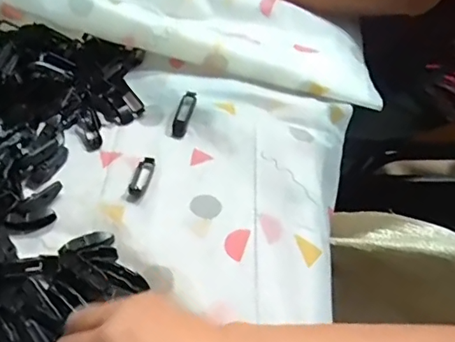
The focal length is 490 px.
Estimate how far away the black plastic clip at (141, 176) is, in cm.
52.7
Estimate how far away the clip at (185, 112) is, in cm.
58.0
